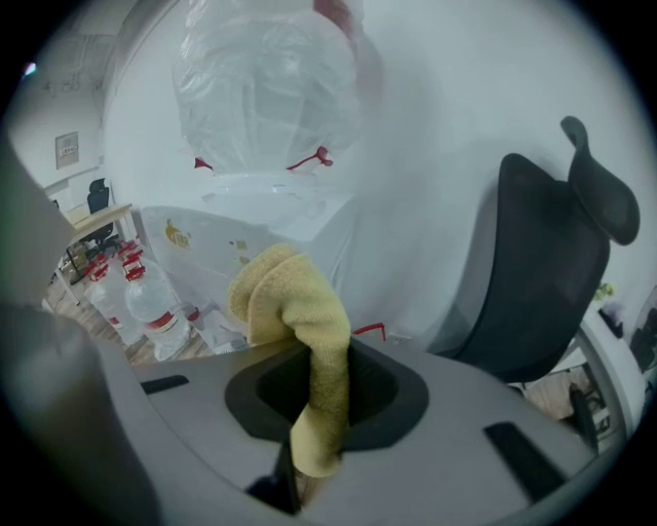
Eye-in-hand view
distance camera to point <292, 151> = 16 cm.
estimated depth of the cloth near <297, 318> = 9 cm.
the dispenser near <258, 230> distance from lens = 9 cm.
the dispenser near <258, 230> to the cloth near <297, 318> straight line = 6 cm.
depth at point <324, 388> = 8 cm.
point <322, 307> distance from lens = 9 cm.
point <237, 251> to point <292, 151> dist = 13 cm.
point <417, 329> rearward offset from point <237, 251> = 34 cm.
